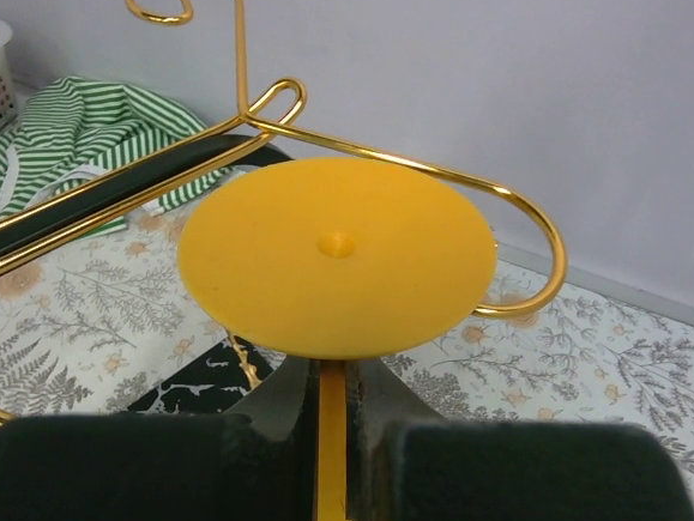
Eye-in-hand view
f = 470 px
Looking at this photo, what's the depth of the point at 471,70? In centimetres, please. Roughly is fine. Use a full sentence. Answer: The estimated depth of the point at 471,70 from the camera is 40 cm.
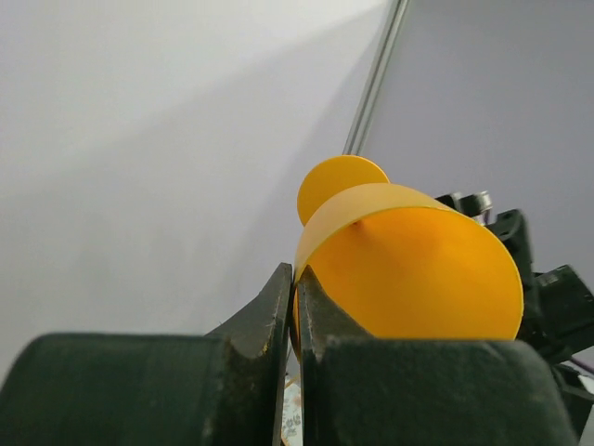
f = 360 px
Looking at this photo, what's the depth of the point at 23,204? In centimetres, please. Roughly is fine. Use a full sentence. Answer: The estimated depth of the point at 23,204 from the camera is 36 cm.
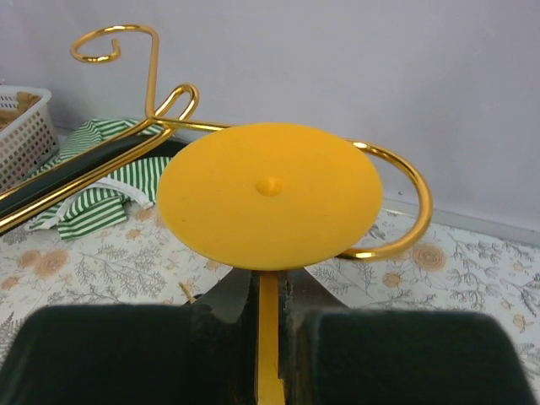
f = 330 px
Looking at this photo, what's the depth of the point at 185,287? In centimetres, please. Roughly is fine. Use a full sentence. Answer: The estimated depth of the point at 185,287 from the camera is 41 cm.
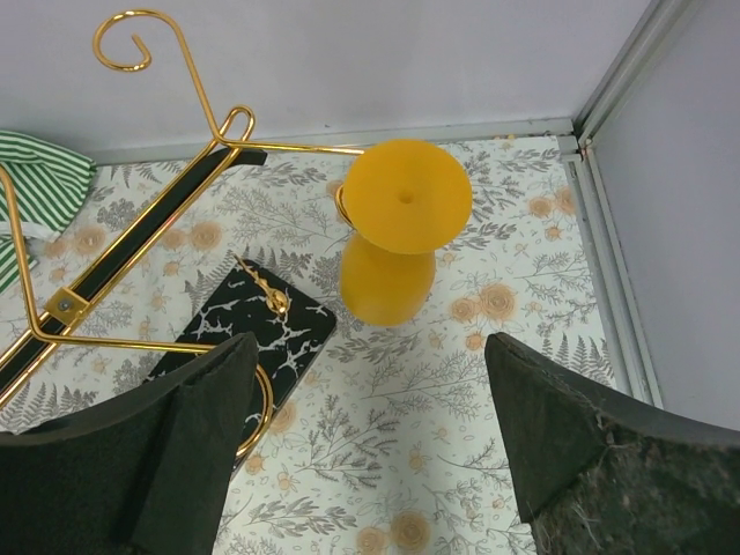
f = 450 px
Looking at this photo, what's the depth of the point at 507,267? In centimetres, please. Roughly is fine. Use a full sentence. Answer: The estimated depth of the point at 507,267 from the camera is 55 cm.
